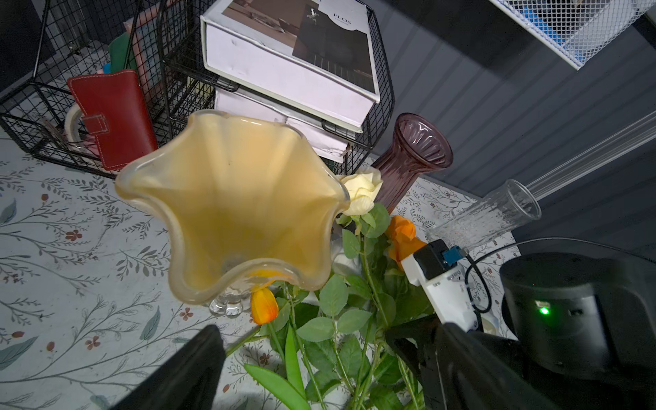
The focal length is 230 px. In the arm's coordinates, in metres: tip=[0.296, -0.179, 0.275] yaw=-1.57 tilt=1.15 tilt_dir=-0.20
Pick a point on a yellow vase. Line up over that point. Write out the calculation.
Yellow vase: pixel (244, 194)
Going straight down, the gripper lands at: (248, 369)
Gap right in the image ~ -0.047 m
Gap up in the image ~ 0.131 m
Image right, in the arm's axes = (cos(yaw), sin(yaw)) = (cos(-1.57), sin(-1.57)) = (0.001, -1.000)
Image up, in the arm's axes = (-sin(yaw), cos(yaw)) = (1.000, 0.001)
Move = gap right * image right + gap up * image up = -0.047 * (0.001, -1.000) + 0.131 * (1.000, 0.001) = (0.131, 0.047) m
Target = tip + move = (0.296, -0.179) + (0.131, 0.047) = (0.427, -0.132) m
Distance to move = sqrt(0.131**2 + 0.047**2) = 0.139 m
Already lined up (within 0.02 m)? 0.139 >= 0.02, so no
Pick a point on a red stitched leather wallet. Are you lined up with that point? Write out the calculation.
Red stitched leather wallet: pixel (108, 96)
Going straight down, the gripper lands at: (248, 369)
Gap right in the image ~ -0.226 m
Gap up in the image ~ 0.249 m
Image right, in the arm's axes = (cos(yaw), sin(yaw)) = (cos(-1.57), sin(-1.57)) = (0.001, -1.000)
Image up, in the arm's axes = (-sin(yaw), cos(yaw)) = (1.000, 0.001)
Move = gap right * image right + gap up * image up = -0.226 * (0.001, -1.000) + 0.249 * (1.000, 0.001) = (0.249, 0.226) m
Target = tip + move = (0.296, -0.179) + (0.249, 0.226) = (0.545, 0.047) m
Distance to move = sqrt(0.249**2 + 0.226**2) = 0.336 m
Lined up (within 0.02 m)? 0.336 >= 0.02, so no
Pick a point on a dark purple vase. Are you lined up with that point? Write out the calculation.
Dark purple vase: pixel (411, 155)
Going straight down, the gripper lands at: (248, 369)
Gap right in the image ~ 0.140 m
Gap up in the image ~ 0.210 m
Image right, in the arm's axes = (cos(yaw), sin(yaw)) = (cos(-1.57), sin(-1.57)) = (0.001, -1.000)
Image up, in the arm's axes = (-sin(yaw), cos(yaw)) = (1.000, 0.001)
Move = gap right * image right + gap up * image up = 0.140 * (0.001, -1.000) + 0.210 * (1.000, 0.001) = (0.210, -0.140) m
Target = tip + move = (0.296, -0.179) + (0.210, -0.140) = (0.506, -0.319) m
Distance to move = sqrt(0.210**2 + (-0.140)**2) = 0.252 m
Lined up (within 0.02 m)? 0.252 >= 0.02, so no
